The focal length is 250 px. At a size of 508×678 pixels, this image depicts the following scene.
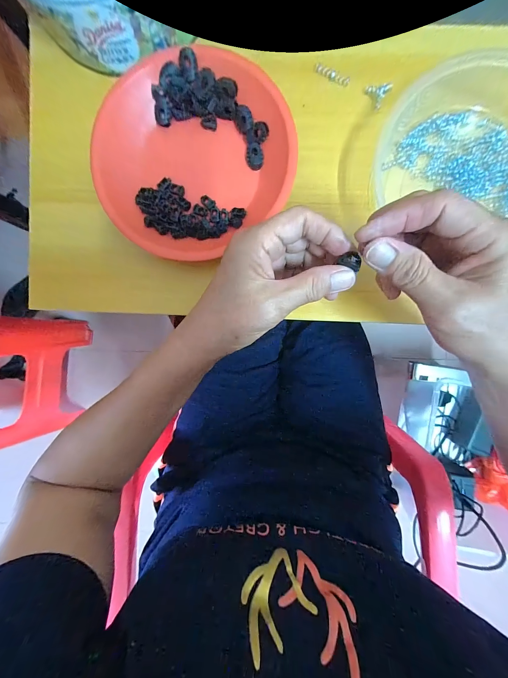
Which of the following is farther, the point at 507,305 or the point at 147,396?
the point at 147,396

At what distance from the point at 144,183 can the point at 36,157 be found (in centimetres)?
13.4

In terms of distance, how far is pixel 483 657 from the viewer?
0.175 m

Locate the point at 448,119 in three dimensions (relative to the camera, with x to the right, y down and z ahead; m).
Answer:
(0.193, -0.217, 0.250)

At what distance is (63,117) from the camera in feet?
0.971

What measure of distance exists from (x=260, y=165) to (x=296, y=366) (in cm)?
27.7

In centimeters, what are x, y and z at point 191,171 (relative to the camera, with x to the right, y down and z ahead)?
(-6.7, -17.8, 26.8)

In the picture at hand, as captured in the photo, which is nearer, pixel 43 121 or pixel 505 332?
pixel 505 332

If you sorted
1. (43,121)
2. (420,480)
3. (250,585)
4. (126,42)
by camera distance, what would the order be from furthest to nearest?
(420,480)
(43,121)
(126,42)
(250,585)

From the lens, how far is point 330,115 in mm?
261

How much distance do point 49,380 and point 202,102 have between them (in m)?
0.762

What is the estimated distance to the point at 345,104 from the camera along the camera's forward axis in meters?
0.259

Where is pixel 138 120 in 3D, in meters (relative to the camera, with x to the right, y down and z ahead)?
(-0.117, -0.222, 0.256)

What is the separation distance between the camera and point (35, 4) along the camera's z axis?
0.214 metres

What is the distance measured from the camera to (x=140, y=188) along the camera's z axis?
264mm

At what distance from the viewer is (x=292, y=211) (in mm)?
163

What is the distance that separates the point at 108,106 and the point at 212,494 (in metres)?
0.451

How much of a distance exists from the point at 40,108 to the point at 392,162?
385mm

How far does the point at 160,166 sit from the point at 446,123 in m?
0.292

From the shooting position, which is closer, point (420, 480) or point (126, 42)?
point (126, 42)

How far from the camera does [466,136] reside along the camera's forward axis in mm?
251

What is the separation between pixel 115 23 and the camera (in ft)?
0.730

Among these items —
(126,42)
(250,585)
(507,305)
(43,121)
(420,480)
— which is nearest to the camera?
(507,305)
